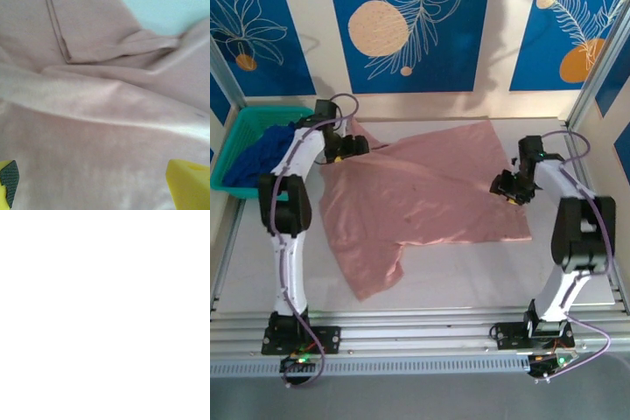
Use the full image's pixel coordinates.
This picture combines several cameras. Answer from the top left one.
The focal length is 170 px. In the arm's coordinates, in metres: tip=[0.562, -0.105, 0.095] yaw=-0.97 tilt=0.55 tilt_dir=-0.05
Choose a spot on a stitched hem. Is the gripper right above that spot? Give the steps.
Stitched hem: at (58, 39)
Spot straight below the gripper: (65, 140)
Gap right in the image: about -0.006 m
Gap up in the image: about 0.092 m
Image right, in the arm's axes = (cos(yaw), sin(yaw)) = (cos(-0.97), sin(-0.97)) = (0.565, -0.825)
Image up, in the arm's axes = (-sin(yaw), cos(yaw)) = (0.825, 0.565)
Move = gap right * image right + gap up * image up = -0.006 * (0.565, -0.825) + 0.092 * (0.825, 0.565) = (0.073, 0.057) m
Goal = tip + move = (0.562, -0.105) + (0.073, 0.057) = (0.635, -0.048) m
Distance to move = sqrt(0.073^2 + 0.057^2) = 0.093 m
Lined up (within 0.02 m)? 0.093 >= 0.02, so no
